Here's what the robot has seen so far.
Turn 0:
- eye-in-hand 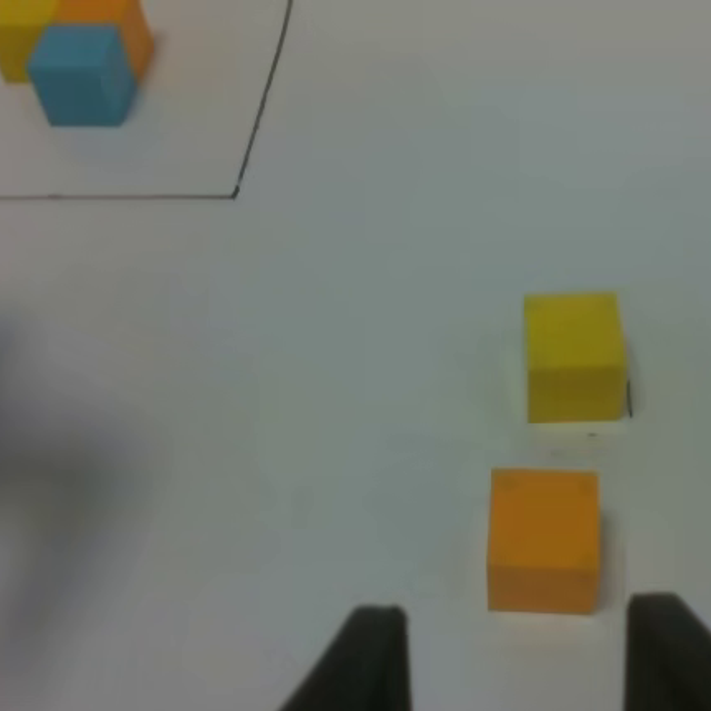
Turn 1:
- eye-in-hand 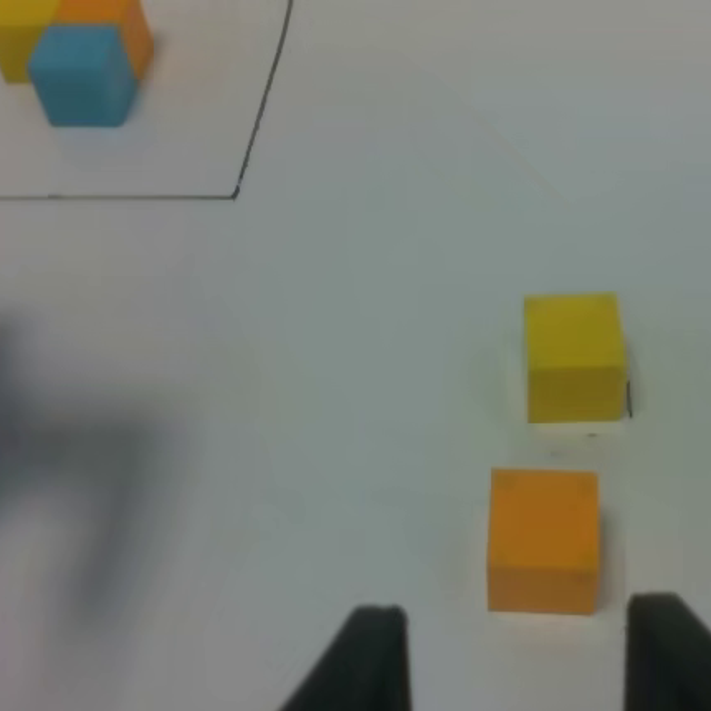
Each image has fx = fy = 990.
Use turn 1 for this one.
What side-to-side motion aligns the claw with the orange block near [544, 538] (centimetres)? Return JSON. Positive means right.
{"right_cm": 2.4}

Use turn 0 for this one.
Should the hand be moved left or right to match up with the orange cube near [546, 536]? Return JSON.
{"answer": "right"}

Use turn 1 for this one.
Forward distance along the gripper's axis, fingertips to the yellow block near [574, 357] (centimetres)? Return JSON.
{"answer_cm": 28.6}

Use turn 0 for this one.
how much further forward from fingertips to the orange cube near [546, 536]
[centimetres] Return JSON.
{"answer_cm": 21.6}

